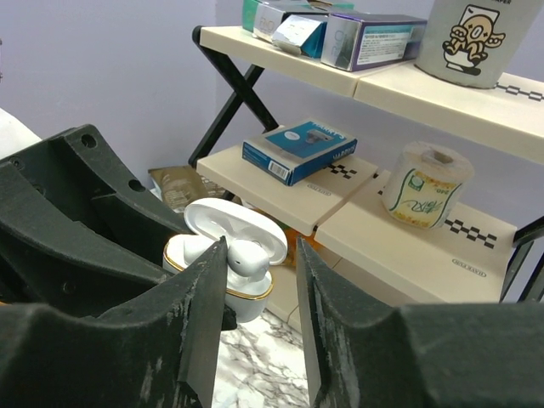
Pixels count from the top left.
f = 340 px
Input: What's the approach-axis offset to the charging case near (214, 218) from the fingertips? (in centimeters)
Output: Roughly 1.7 cm
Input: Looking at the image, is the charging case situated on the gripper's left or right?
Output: Left
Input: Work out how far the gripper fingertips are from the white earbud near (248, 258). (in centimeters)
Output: Roughly 0.7 cm
